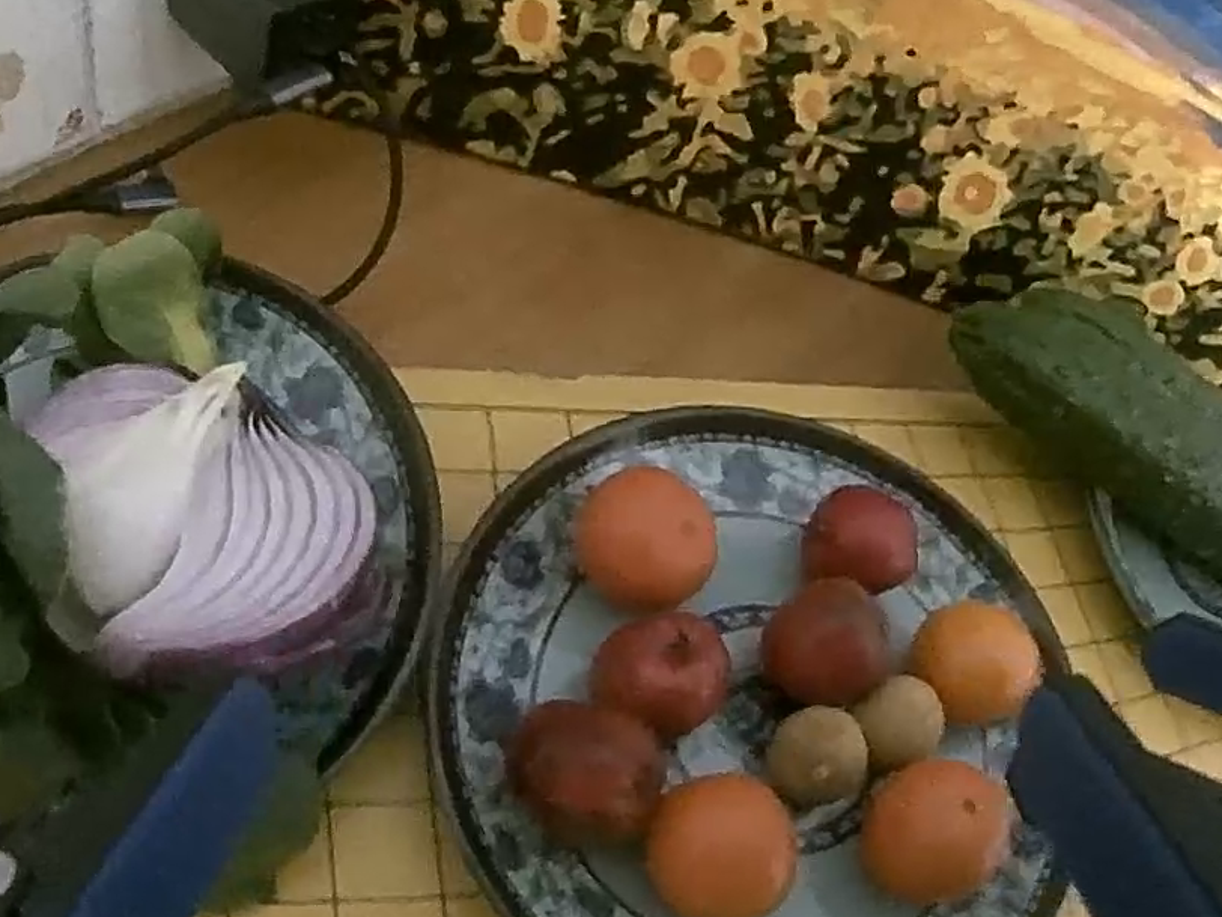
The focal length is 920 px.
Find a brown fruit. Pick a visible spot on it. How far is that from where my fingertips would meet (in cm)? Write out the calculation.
Where the fingertips would meet: at (636, 655), depth ≈ 13.1 cm
Brown fruit: at (583, 765), depth ≈ 17.0 cm
Forward = object depth − fingertip depth = 17.0 − 13.1 = 3.9 cm
Right of the fingertips ≈ -1.0 cm
Down from the fingertips ≈ 3.3 cm
Straight-line distance = √(forward² + right² + down²) = √(3.9² + (-1.0)² + 3.3²) = 5.2 cm
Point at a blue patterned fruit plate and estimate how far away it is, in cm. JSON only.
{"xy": [322, 377], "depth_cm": 23.7}
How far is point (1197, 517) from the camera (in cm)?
26.8
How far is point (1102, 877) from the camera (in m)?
0.080
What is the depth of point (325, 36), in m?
0.261
